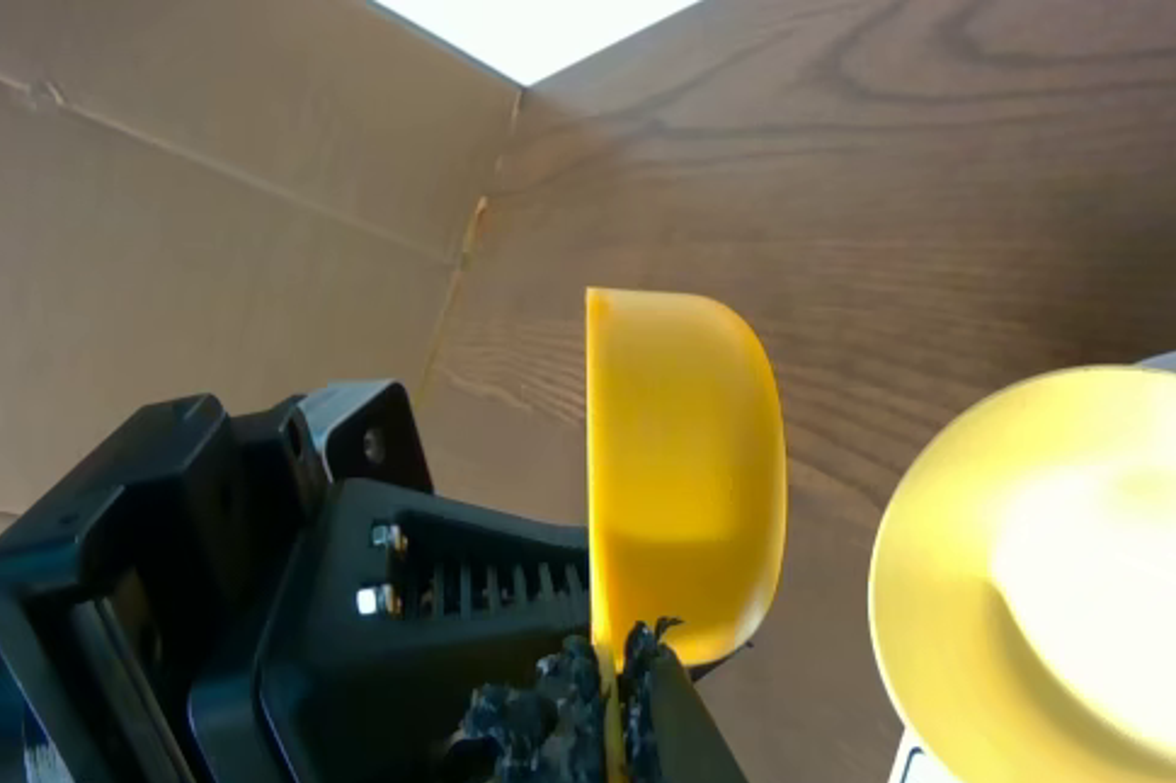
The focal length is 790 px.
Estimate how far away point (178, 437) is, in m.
0.12
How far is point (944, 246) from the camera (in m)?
0.36
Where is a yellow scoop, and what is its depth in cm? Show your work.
Position in the image: (687, 456)
Edges: (590, 478), (784, 478)
Span in pixels = 784 - 590 = 194 px
True span ~ 2.8 cm
Depth = focal length * true span / span in pixels = 790 * 2.8 / 194 = 11.4 cm
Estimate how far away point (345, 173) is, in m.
0.82
